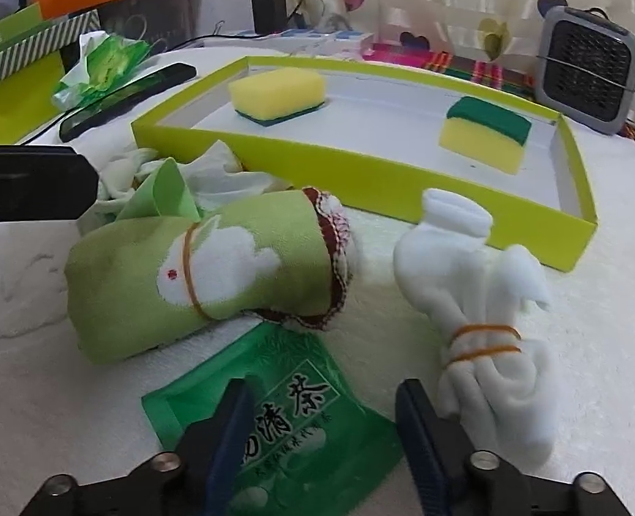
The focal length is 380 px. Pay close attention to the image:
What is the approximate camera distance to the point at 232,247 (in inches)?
4.86

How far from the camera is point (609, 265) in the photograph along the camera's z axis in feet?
0.552

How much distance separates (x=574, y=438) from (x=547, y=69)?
38.8cm

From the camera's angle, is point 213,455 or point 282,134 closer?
point 213,455

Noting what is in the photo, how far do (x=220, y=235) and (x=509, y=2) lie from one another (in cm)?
52.5

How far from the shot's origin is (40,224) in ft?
0.696

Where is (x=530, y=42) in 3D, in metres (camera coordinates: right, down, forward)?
(0.293, -0.311, 0.403)

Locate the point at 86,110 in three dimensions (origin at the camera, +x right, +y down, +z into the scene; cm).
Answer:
(-25.6, -17.1, 34.1)

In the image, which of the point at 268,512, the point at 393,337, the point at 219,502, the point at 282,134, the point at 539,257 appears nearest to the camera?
the point at 219,502

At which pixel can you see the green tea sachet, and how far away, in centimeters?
[285,423], 11.3 centimeters

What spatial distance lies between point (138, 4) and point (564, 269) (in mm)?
692

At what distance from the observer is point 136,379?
0.433ft

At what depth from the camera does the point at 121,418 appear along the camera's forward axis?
4.73 inches

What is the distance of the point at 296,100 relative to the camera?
10.29 inches

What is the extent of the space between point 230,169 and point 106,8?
0.517m

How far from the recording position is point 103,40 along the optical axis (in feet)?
1.325

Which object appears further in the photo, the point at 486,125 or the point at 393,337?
the point at 486,125

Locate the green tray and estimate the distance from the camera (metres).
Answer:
[582, 221], 0.140 metres

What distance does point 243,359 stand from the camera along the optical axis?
133 mm
